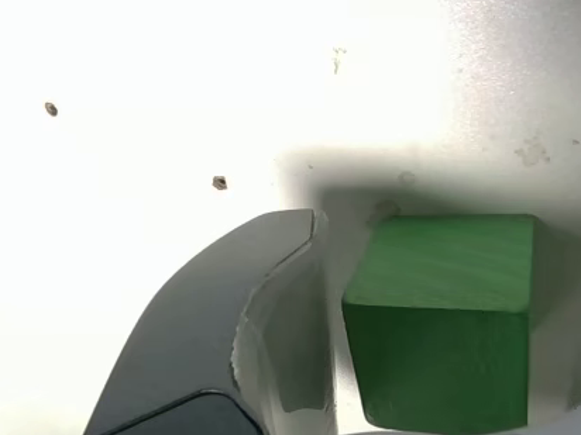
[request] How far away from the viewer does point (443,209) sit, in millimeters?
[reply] 144 millimeters.
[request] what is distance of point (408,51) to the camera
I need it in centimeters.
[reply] Maybe 12.9 centimeters.
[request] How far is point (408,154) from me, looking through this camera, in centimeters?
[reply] Roughly 14.1 centimeters.
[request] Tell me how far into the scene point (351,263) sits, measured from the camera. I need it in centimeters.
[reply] Roughly 15.7 centimeters.
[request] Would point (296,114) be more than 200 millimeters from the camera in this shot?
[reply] no
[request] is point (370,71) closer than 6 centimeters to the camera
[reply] no
